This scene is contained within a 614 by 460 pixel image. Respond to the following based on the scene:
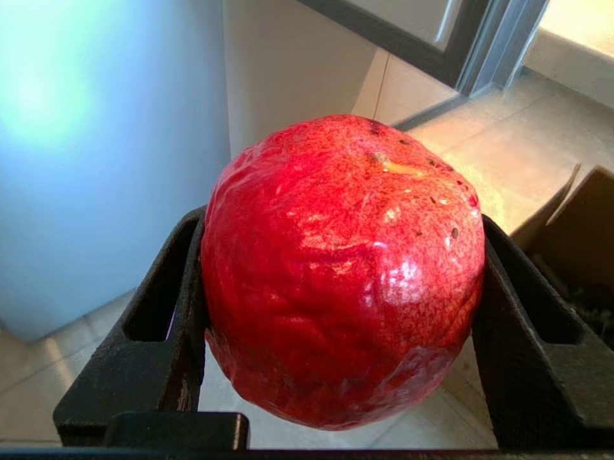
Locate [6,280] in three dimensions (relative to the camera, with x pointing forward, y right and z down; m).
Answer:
(0.827, -0.616, 0.104)

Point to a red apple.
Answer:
(342,268)

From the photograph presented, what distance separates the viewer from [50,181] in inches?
29.82

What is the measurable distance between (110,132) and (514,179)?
1.376 m

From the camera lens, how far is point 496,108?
6.156 feet

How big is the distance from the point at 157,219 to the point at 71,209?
20.3 centimetres

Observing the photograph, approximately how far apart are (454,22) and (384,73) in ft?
3.385

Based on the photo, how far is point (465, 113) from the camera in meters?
1.837

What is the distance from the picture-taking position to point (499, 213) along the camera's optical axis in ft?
4.628

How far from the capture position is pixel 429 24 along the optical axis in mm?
376

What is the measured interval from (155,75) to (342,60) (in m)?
0.590

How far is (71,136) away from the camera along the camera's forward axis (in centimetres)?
73.0

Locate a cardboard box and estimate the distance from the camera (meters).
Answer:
(613,256), 1.002 meters

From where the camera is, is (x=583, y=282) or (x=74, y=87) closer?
(x=74, y=87)

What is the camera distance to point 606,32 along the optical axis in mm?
400

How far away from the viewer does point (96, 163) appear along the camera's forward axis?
0.797 metres

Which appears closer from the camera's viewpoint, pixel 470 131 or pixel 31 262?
pixel 31 262

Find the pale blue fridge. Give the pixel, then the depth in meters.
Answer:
(50, 127), 0.698 meters

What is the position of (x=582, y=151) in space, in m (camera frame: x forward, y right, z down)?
(1.684, 1.126, -0.320)

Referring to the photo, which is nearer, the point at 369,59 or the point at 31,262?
the point at 31,262
